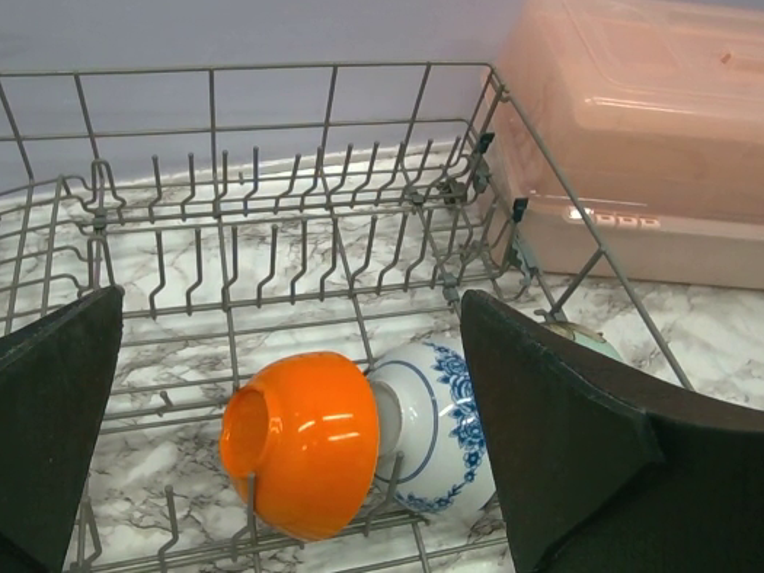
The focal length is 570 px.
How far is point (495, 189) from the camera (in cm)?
53.5
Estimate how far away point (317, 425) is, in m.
0.324
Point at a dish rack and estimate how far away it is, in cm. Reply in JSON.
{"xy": [80, 230], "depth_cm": 55.8}
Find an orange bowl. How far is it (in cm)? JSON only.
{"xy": [300, 428], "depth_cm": 32.3}
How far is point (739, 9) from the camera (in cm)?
55.0
